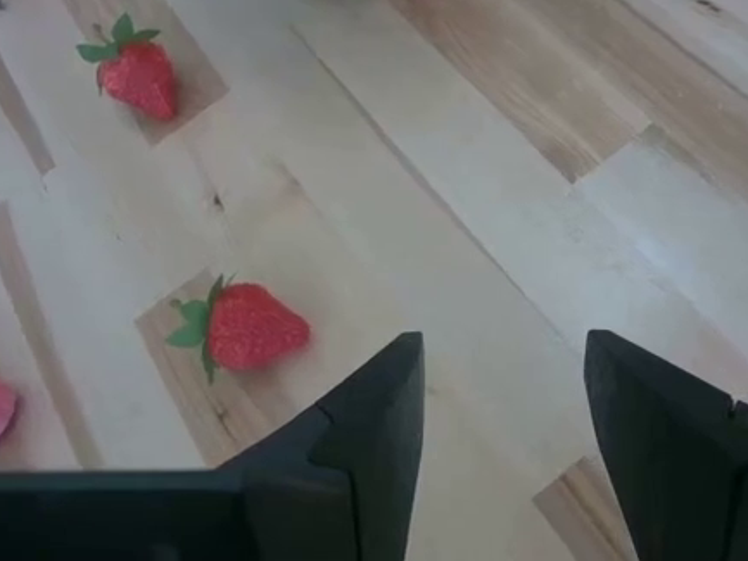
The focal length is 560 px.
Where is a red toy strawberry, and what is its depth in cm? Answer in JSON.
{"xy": [137, 81], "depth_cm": 25.5}
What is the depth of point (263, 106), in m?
0.264
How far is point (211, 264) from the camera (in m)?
0.239
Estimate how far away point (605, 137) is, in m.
0.230
